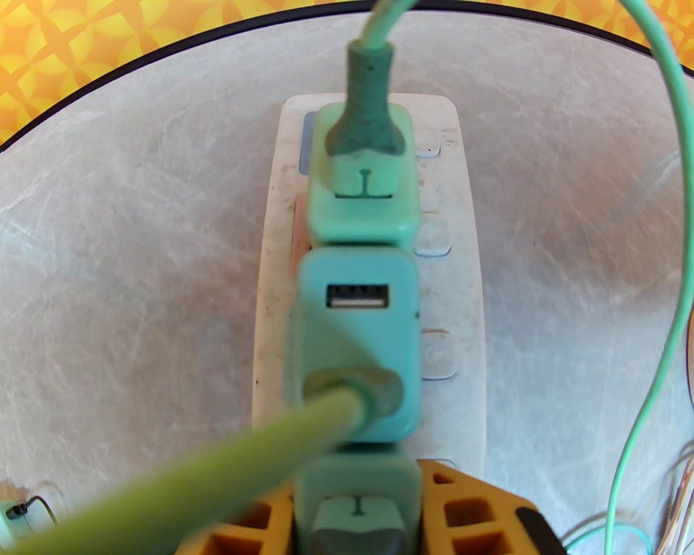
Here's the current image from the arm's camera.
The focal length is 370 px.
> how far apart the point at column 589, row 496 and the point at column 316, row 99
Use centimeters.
22.5
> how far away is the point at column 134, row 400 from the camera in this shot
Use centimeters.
14.2
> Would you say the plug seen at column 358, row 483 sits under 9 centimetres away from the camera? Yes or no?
yes
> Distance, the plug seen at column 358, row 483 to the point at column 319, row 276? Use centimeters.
4.1
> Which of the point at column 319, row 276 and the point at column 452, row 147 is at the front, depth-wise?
point at column 319, row 276
